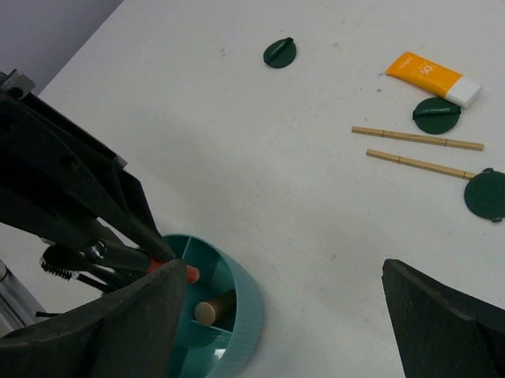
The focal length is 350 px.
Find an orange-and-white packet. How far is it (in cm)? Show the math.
Pixel: (428, 75)
Edge pixels: (395, 61), (476, 96)
Apparent span = sqrt((476 - 395)**2 + (96 - 61)**2) = 88 px
Real span ~ 11.4 cm
Depth = focal length * real span / apparent span = 350 * 11.4 / 88 = 45.3 cm
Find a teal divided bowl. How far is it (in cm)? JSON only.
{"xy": [208, 354], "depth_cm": 36.3}
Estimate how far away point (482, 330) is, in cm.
7.4
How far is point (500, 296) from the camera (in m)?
0.334
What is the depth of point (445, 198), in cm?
38.2
